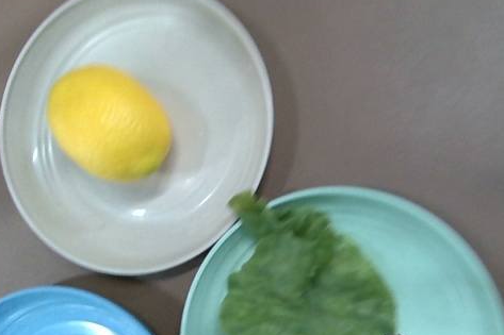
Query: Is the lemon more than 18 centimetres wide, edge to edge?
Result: no
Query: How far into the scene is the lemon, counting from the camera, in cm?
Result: 23.1 centimetres
